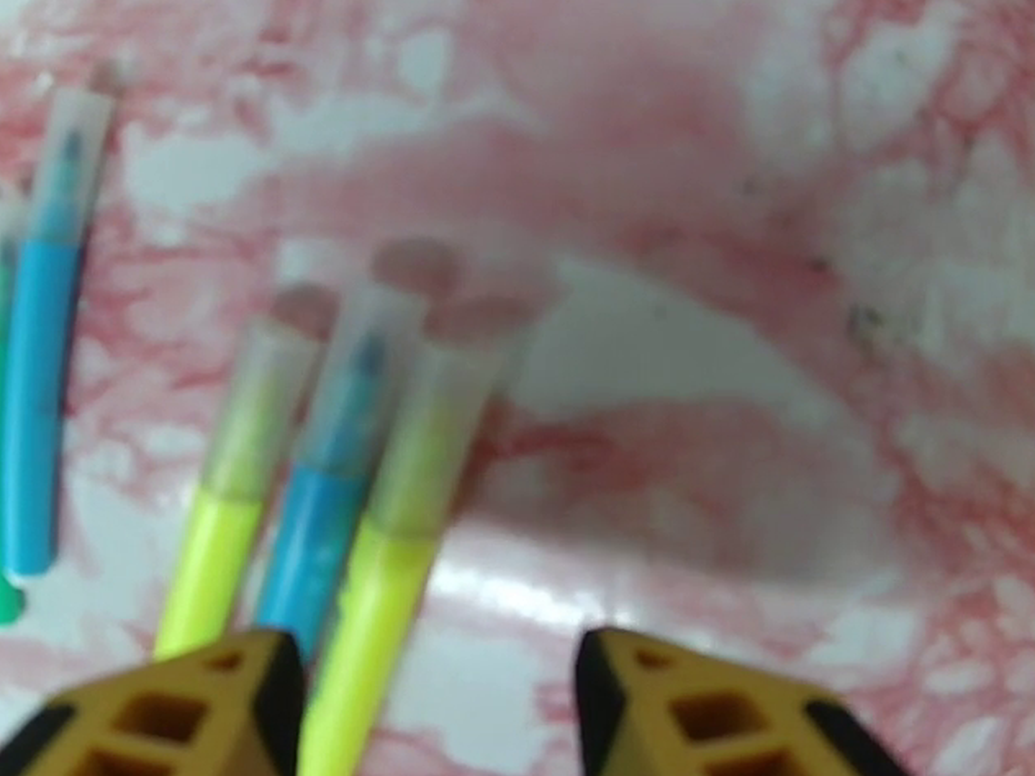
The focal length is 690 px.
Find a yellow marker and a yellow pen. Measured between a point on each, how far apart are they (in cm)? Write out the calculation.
Yellow marker: pixel (277, 359), depth ≈ 13.6 cm
Yellow pen: pixel (472, 338), depth ≈ 12.6 cm
Offset in the image plane ≈ 3.9 cm
Depth offset = 13.6 - 12.6 = 1.0 cm
Distance = √(offset in the image plane² + depth offset²) = √(3.9² + 1.0²) = 4.0 cm
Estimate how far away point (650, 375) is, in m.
0.119
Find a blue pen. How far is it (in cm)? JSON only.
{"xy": [81, 113], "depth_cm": 13.6}
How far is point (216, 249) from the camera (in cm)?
13.7
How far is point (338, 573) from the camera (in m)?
0.132
